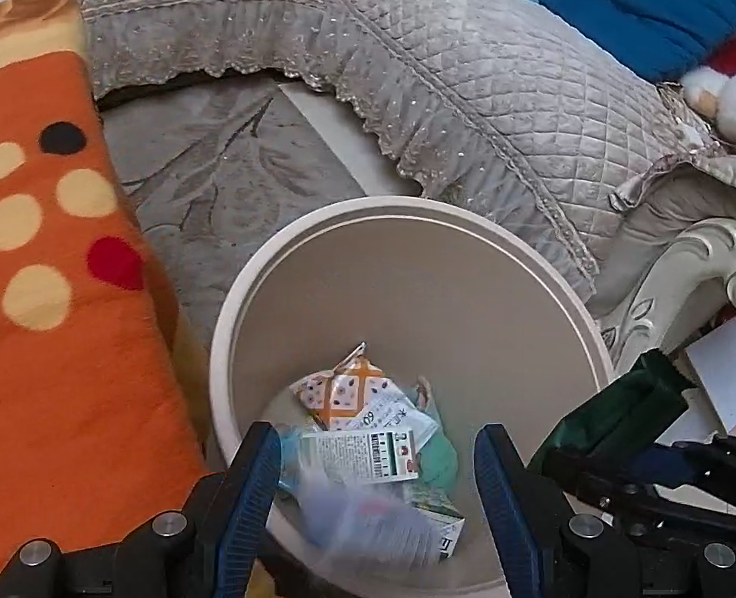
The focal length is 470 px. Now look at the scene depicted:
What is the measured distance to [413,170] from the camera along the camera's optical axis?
2.706 ft

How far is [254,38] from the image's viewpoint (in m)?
0.929

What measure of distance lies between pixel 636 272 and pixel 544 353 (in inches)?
12.02

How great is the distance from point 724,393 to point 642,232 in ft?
1.212

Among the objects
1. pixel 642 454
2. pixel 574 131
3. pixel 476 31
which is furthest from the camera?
pixel 476 31

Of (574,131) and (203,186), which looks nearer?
(574,131)

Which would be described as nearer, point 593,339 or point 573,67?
point 593,339

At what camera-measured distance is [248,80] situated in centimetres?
104.8

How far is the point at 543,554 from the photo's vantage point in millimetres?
68

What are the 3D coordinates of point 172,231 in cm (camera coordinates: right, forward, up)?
(-35.0, 78.9, 12.4)

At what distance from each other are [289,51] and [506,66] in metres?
0.592

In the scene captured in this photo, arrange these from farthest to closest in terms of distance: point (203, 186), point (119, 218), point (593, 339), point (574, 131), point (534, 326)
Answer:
point (203, 186) → point (574, 131) → point (534, 326) → point (593, 339) → point (119, 218)

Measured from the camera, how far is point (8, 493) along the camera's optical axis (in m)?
0.118

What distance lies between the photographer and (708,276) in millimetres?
451

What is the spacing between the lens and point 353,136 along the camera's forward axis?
987mm

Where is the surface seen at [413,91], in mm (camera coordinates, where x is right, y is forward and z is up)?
(78, 766, 362)

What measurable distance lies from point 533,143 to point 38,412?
61.8 centimetres

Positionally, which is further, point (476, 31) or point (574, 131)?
point (476, 31)

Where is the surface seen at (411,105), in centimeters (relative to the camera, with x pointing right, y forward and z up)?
(7.4, 77.8, 34.0)

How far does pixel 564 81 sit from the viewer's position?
0.582 meters

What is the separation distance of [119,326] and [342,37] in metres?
0.941

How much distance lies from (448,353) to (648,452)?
0.276m

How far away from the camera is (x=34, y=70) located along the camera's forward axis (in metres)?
0.236
